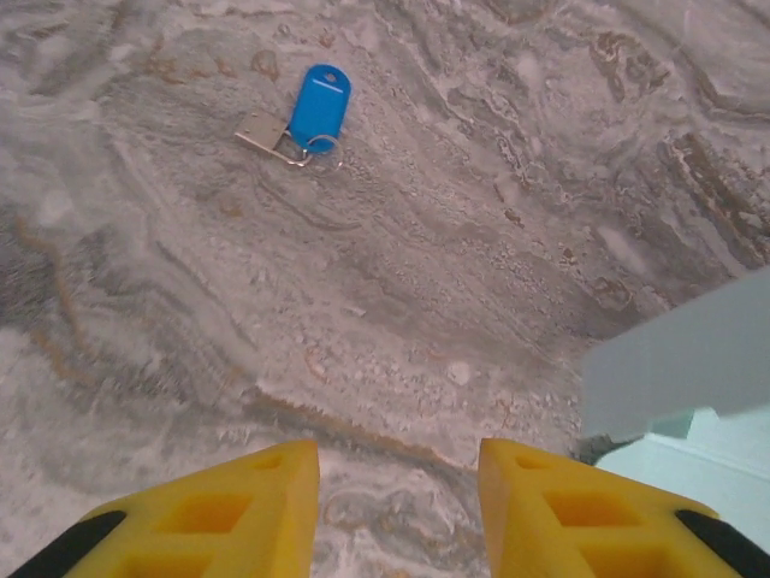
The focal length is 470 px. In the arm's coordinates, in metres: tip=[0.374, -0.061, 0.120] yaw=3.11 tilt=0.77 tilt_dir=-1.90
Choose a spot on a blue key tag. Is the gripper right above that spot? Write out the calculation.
Blue key tag: pixel (319, 107)
Going straight down, the gripper lands at: (328, 447)
Offset right in the image ≈ -0.011 m
Offset up in the image ≈ 0.149 m
Image right, in the arm's axes = (cos(yaw), sin(yaw)) = (cos(3.11), sin(3.11)) = (-1.000, 0.032)
Image up, in the arm's axes = (-sin(yaw), cos(yaw)) = (-0.032, -1.000)
Move = offset right · image right + offset up · image up = -0.011 · (-1.000, 0.032) + 0.149 · (-0.032, -1.000) = (0.006, -0.149) m
Target = tip + move = (0.374, -0.061) + (0.006, -0.149) = (0.380, -0.210) m
Length of the move = √(0.006² + (-0.149)²) = 0.149 m
Lined up (within 0.02 m)? 0.149 ≥ 0.02, so no
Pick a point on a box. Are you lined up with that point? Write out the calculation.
Box: pixel (692, 363)
Going straight down, the gripper lands at: (328, 447)
Offset right in the image ≈ 0.115 m
Offset up in the image ≈ 0.029 m
Image right, in the arm's axes = (cos(yaw), sin(yaw)) = (cos(3.11), sin(3.11)) = (-1.000, 0.032)
Image up, in the arm's axes = (-sin(yaw), cos(yaw)) = (-0.032, -1.000)
Move = offset right · image right + offset up · image up = 0.115 · (-1.000, 0.032) + 0.029 · (-0.032, -1.000) = (-0.116, -0.025) m
Target = tip + move = (0.374, -0.061) + (-0.116, -0.025) = (0.258, -0.086) m
Length of the move = √((-0.116)² + (-0.025)²) = 0.119 m
Lined up (within 0.02 m)? 0.119 ≥ 0.02, so no
